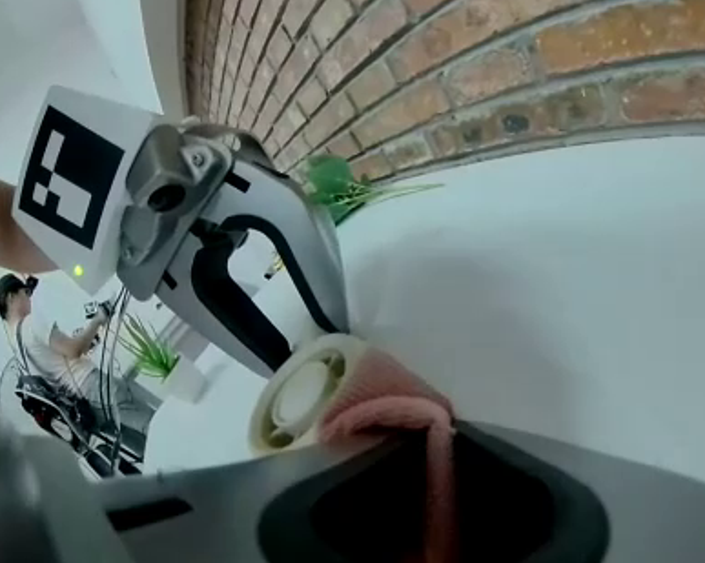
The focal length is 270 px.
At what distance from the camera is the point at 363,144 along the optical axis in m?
0.483

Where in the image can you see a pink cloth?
(441, 509)

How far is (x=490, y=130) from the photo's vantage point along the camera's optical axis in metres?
0.270

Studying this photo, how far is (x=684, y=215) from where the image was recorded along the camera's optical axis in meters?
0.078

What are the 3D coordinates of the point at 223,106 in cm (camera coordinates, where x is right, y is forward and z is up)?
(-47.6, 87.5, 58.3)

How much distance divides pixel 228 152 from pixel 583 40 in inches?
11.01

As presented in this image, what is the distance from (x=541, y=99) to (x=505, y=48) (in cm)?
6.3

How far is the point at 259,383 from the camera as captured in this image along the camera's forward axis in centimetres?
25.1

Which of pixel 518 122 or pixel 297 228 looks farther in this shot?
pixel 518 122

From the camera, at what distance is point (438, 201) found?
298 mm

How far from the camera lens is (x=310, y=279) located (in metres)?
0.154

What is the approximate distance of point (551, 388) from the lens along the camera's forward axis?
3.34 inches

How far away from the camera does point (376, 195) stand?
0.465m

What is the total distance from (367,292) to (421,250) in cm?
6.1

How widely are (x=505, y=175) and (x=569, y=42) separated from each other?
143mm

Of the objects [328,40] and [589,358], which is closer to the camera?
[589,358]

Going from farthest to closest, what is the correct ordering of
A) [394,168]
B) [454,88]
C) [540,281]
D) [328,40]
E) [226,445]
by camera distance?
1. [394,168]
2. [328,40]
3. [454,88]
4. [226,445]
5. [540,281]

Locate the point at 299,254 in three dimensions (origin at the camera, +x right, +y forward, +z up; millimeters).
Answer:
(-28, 151, 14)
